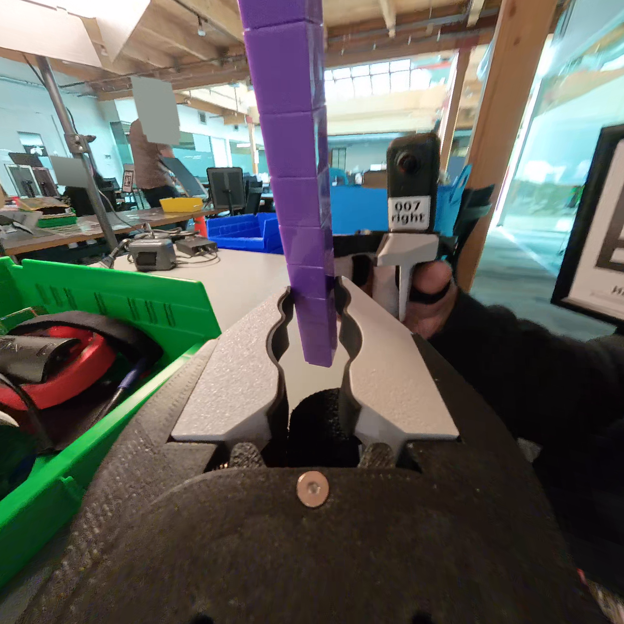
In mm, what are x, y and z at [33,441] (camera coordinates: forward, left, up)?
(170, 181, -84)

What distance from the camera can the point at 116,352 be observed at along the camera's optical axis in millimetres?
262

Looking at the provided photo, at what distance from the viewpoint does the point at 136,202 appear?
4.683 m

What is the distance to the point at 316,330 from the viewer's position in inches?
5.91

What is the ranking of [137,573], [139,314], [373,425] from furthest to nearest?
[139,314] → [373,425] → [137,573]

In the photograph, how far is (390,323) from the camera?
99 mm

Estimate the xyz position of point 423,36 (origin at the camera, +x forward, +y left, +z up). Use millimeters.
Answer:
(4198, -1795, 4422)

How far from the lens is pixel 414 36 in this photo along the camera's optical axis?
4233mm

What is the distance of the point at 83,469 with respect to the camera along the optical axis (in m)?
0.147

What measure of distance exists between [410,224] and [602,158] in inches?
16.92

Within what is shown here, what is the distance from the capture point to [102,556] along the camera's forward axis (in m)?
0.044

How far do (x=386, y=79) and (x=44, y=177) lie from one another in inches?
221.52

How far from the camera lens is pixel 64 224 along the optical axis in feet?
5.789

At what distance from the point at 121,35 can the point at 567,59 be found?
17.193 feet

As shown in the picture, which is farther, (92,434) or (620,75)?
(620,75)

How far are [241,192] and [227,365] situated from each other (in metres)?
2.260

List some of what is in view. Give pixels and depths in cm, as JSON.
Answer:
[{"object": "green bin", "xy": [118, 294], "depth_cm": 27.0}, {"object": "grey table", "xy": [243, 270], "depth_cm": 56.9}]

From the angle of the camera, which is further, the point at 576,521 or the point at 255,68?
the point at 576,521
